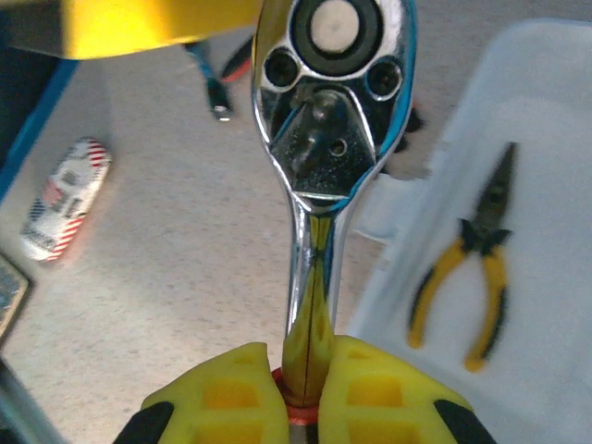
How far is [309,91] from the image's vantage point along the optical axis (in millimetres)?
67

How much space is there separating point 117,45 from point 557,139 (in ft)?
0.915

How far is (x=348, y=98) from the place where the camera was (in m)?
0.067

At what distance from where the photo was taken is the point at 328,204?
7.0 centimetres

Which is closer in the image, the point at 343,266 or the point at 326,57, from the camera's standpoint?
the point at 326,57

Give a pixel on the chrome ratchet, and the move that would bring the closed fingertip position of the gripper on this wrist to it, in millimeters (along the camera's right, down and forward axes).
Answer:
(328, 111), offset (4, -56, -26)

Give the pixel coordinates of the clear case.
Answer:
(555, 103)

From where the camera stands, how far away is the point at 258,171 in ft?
1.180

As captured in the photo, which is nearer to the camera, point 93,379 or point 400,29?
point 400,29

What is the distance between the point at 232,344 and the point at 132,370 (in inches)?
4.70

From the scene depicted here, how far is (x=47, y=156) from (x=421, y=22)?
52.8 cm

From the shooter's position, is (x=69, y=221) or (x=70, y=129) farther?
(x=70, y=129)

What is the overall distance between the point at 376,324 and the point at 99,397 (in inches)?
11.97

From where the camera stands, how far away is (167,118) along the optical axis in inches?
17.27

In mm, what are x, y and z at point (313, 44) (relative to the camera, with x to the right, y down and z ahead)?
(3, -33, 66)

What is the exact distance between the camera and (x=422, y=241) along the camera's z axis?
0.849 feet

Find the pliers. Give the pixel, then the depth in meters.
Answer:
(495, 275), 0.237 meters

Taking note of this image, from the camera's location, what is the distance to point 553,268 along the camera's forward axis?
0.769 ft

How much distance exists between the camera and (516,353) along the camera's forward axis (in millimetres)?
230

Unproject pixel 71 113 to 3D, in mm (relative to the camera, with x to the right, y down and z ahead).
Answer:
(-335, -167, 533)
